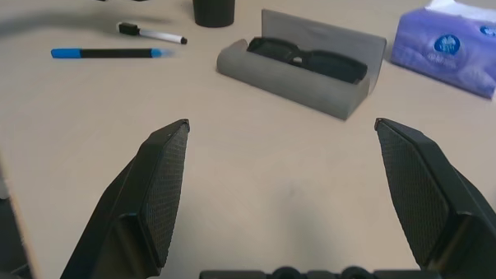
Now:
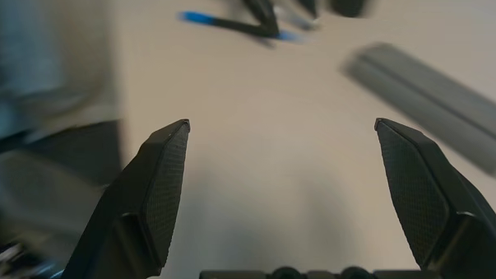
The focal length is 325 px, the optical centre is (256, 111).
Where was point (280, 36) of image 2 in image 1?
[150, 54]
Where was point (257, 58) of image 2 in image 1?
[132, 76]
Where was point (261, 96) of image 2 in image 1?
[139, 106]
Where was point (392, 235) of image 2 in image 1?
[264, 181]
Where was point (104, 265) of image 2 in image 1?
on the gripper
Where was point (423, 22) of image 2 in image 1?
hidden
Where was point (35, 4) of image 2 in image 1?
out of view
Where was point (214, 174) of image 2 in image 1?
[102, 179]
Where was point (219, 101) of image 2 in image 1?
[98, 119]
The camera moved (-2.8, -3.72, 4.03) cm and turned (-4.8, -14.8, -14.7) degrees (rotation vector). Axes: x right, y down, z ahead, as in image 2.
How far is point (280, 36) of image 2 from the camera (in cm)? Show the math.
Match in image 1: (150, 54)
Lens distortion: small
With the camera's turn undone = (150, 54) rotated by (4.8, 14.8, 14.7) degrees = (256, 15)
Disparity in x = 256 - 280 = -24 px
Pixels from centre = 256 - 256 = 0 px
Depth = (focal length * move right - pixels from centre * move ahead) / disparity = (325 * (-2.8) - 0 * 4.03) / (-24) = (-910 - 0) / (-24) = -910 / (-24) = 37.9 cm
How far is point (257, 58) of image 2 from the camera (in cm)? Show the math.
Match in image 1: (132, 76)
Lens distortion: small
With the camera's turn undone = (132, 76) rotated by (4.8, 14.8, 14.7) degrees = (235, 32)
Disparity in y = 32 - 58 = -26 px
Pixels from centre = 32 - 111 = -79 px
Depth = (focal length * move down - pixels from centre * move ahead) / disparity = (325 * (-3.72) - (-79) * 4.03) / (-26) = (-1209 - (-318.37)) / (-26) = -890.63 / (-26) = 34.3 cm
